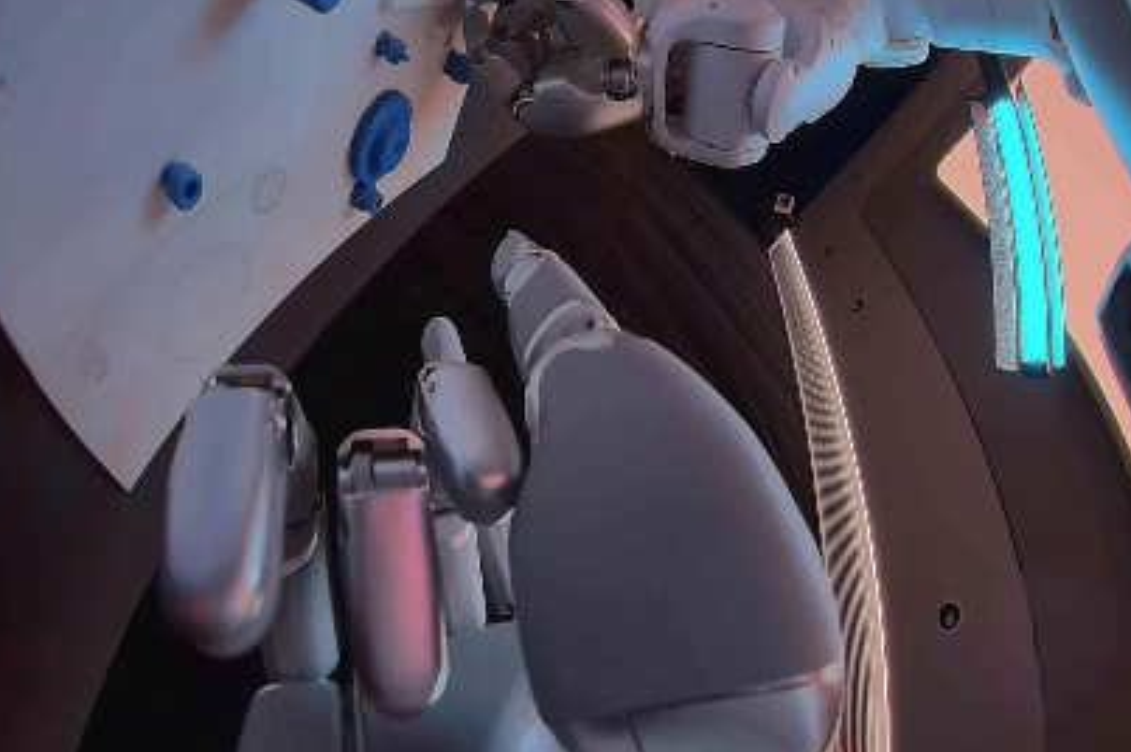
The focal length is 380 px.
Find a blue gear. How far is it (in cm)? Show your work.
Pixel: (380, 147)
Edge pixels: (359, 183), (403, 95)
Size in the image = √((403 − 359)² + (183 − 95)²) = 98 px
Real size ≈ 6.0 cm
Depth = focal length × real size / size in the image = 380 × 6.0 / 98 = 23.3 cm
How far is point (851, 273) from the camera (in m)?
1.76
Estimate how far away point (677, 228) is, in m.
1.64
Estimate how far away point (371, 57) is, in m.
0.18
